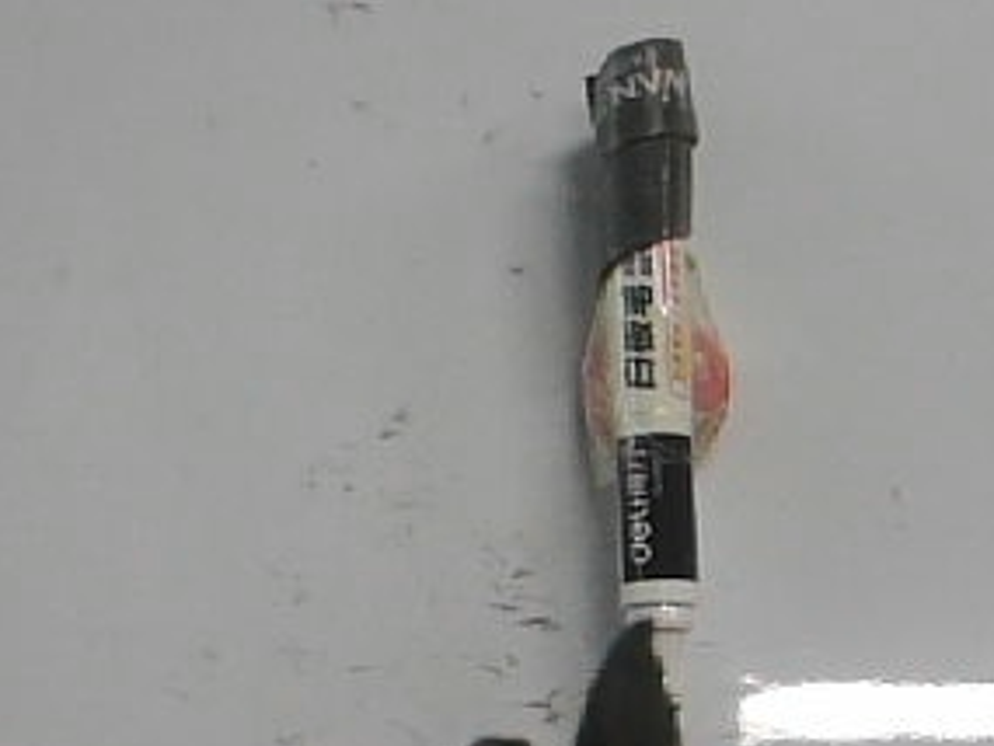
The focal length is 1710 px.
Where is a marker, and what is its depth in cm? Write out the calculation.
Location: (643, 346)
Endpoints: (587, 360), (720, 360)
Size in the image = 720 − 587 = 133 px
Actual size ≈ 2.6 cm
Depth = focal length × actual size ÷ size in the image = 1710 × 2.6 ÷ 133 = 33.4 cm
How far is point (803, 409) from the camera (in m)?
0.344
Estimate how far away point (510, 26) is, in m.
0.362
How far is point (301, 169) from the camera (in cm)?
35.7
